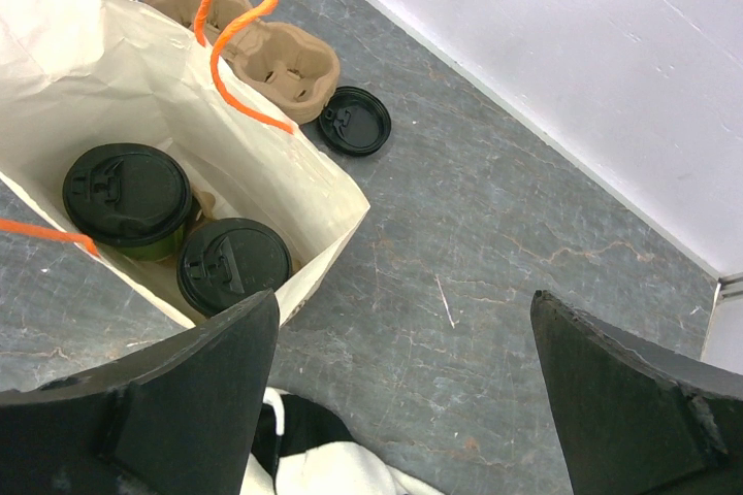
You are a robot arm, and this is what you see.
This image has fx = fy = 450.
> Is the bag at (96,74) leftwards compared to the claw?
yes
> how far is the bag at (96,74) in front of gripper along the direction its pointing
19.5 cm
